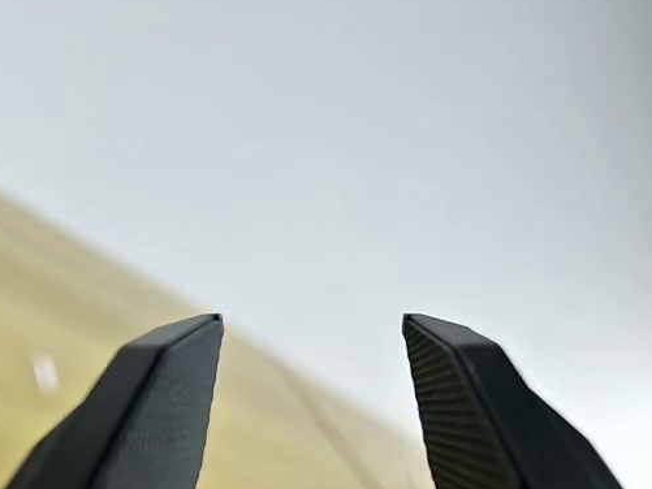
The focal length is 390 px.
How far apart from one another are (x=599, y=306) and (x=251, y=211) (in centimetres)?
80.9

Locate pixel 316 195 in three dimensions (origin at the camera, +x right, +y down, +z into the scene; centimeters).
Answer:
(-1.6, -8.3, 70.1)

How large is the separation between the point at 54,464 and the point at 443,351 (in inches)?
2.52

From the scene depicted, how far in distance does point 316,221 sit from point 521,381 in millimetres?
649

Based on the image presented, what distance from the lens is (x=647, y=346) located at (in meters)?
0.963

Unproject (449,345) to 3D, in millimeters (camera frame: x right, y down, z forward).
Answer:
(23, 19, 72)

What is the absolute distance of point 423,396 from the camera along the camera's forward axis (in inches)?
3.24

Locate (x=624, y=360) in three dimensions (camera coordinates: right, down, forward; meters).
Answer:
(0.723, 0.284, 0.955)

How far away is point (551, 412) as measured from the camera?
0.059m

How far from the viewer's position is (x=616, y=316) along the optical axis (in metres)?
0.926

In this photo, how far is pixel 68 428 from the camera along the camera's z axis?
55 millimetres

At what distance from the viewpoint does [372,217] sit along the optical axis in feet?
2.423

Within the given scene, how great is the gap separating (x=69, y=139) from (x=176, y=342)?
628 mm

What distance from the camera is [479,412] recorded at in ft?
0.195

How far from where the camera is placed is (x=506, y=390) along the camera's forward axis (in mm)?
62

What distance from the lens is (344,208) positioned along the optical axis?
0.719 metres

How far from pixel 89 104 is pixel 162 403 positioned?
63.8 cm
